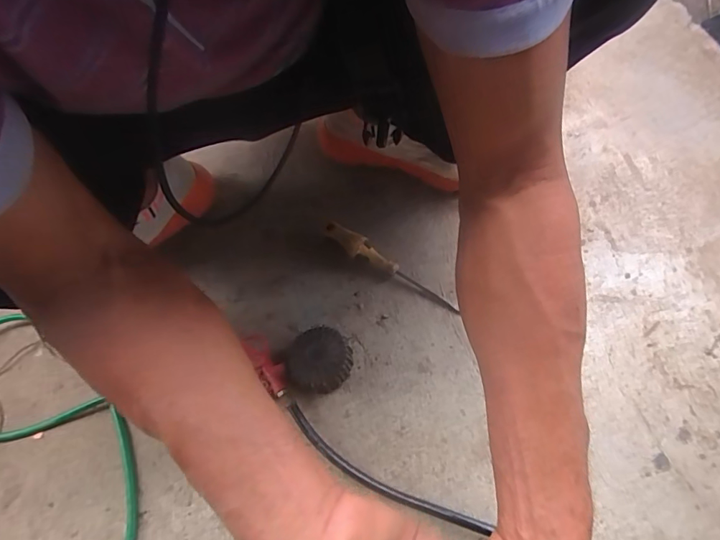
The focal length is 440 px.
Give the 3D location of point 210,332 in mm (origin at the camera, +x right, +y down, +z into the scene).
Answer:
(-106, 45, 330)

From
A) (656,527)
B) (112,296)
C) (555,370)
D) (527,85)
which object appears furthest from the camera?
(656,527)

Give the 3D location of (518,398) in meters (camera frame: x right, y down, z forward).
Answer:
(0.105, 0.085, 0.287)

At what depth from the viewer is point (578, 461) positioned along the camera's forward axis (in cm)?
26.6

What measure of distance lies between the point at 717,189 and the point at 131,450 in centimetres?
80.3

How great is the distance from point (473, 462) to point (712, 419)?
0.849 feet

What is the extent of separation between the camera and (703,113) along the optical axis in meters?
0.649

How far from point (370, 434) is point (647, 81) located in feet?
2.334

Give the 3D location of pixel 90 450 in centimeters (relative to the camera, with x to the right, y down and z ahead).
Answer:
(-30.2, 20.4, 52.7)

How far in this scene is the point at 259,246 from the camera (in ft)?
2.098

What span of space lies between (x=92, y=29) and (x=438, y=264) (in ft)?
1.412

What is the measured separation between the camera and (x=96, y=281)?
12.21 inches

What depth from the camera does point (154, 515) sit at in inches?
19.15

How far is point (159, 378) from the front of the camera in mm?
304

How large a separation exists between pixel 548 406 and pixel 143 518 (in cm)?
44.1

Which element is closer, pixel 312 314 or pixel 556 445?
pixel 556 445

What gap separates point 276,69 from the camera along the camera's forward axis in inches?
15.03

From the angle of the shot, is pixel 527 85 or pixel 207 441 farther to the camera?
pixel 207 441

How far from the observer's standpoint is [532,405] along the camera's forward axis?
0.921ft

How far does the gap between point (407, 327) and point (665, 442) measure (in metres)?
0.299

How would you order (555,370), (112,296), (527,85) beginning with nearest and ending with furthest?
(527,85), (555,370), (112,296)

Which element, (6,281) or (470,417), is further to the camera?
(470,417)

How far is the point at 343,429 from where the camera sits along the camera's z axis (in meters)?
0.496
